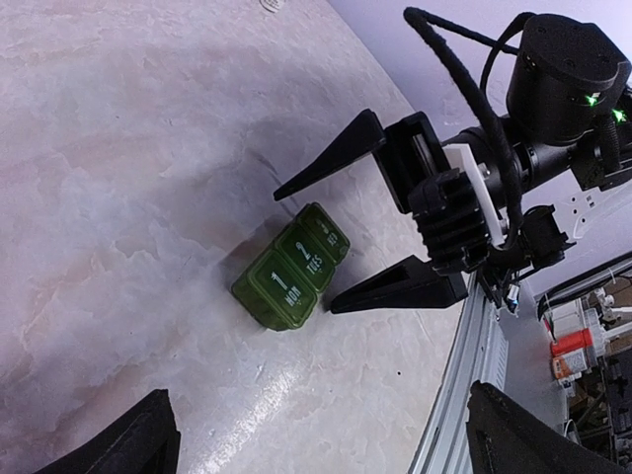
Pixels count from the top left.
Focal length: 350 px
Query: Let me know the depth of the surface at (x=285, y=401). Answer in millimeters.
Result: 178
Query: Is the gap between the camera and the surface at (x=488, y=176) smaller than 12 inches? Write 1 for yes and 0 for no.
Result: 1
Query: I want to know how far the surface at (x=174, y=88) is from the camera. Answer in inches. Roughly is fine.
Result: 9
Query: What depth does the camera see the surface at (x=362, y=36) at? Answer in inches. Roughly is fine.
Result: 27
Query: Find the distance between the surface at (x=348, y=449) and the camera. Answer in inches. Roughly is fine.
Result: 7
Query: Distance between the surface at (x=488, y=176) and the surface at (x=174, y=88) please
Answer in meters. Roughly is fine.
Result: 0.22
